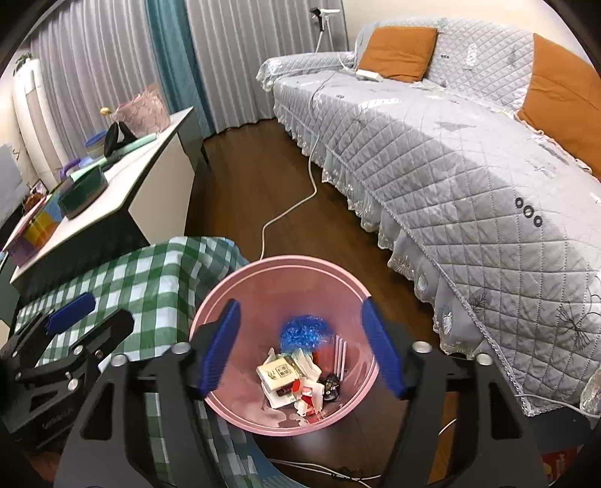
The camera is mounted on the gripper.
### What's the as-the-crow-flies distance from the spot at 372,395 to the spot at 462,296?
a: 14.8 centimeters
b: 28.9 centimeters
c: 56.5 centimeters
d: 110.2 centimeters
b: 28.9 centimeters

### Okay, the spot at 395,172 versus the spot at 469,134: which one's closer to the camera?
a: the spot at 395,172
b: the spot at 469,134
b: the spot at 469,134

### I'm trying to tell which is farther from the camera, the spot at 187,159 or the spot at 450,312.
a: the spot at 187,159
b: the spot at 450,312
a: the spot at 187,159

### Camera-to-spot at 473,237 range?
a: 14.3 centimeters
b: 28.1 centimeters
b: 28.1 centimeters

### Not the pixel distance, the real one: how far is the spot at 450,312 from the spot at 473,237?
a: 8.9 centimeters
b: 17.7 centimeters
b: 17.7 centimeters

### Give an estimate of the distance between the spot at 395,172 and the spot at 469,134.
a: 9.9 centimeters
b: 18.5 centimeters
b: 18.5 centimeters

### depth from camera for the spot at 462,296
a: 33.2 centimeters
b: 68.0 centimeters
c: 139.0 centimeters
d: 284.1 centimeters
a: 33.2 centimeters

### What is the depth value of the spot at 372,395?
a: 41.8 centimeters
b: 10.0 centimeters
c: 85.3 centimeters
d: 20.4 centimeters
a: 41.8 centimeters

